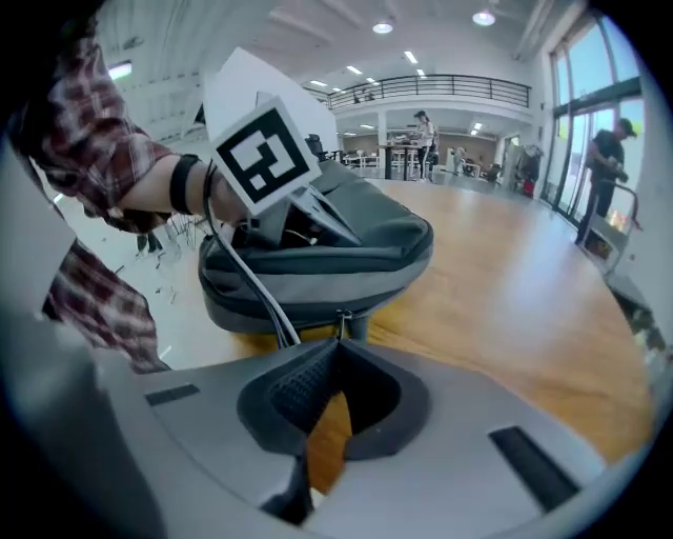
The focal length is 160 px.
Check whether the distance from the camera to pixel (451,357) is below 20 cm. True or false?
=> true
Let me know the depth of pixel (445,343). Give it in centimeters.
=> I'd estimate 13.3 cm.
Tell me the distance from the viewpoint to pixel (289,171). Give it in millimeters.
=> Somewhere near 105 mm.
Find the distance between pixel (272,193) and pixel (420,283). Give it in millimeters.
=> The distance is about 202 mm.
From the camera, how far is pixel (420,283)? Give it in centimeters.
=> It's about 20.2 cm away.
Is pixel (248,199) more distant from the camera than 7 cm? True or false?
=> true
